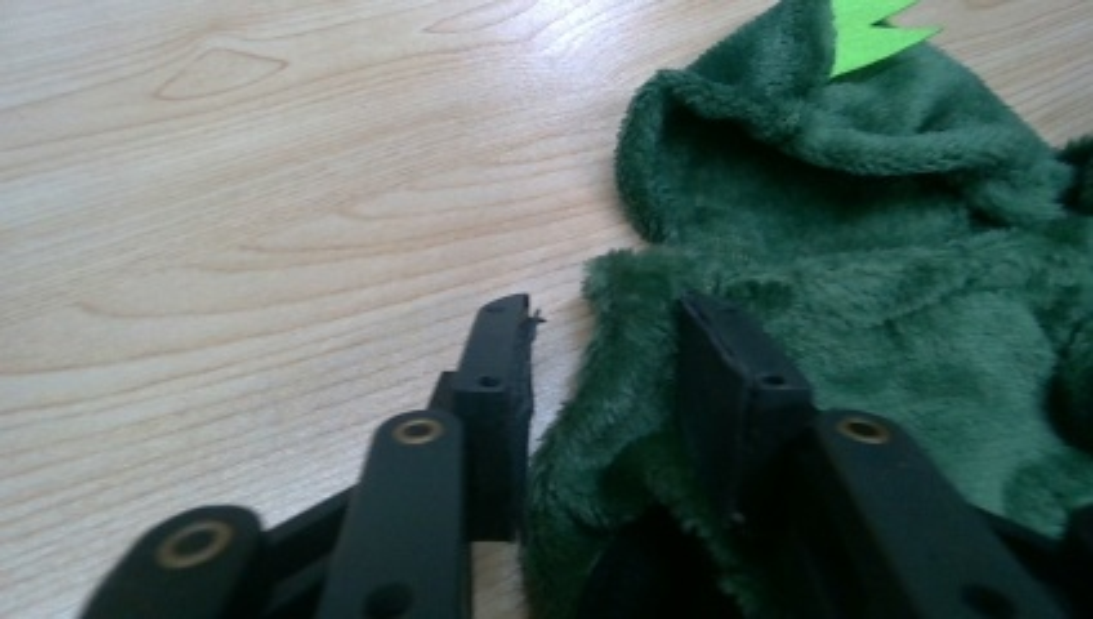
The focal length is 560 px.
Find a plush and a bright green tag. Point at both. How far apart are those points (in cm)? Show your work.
Plush: pixel (854, 199), depth ≈ 11.6 cm
Bright green tag: pixel (870, 42), depth ≈ 13.4 cm
Gap across the image ≈ 4.4 cm
Depth gap = 13.4 - 11.6 = 1.8 cm
Distance = sqrt(gap across the image^2 + depth gap^2) = sqrt(4.4^2 + 1.8^2) = 4.8 cm
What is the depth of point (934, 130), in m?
0.13
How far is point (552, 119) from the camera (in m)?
0.14
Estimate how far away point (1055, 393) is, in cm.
9.2
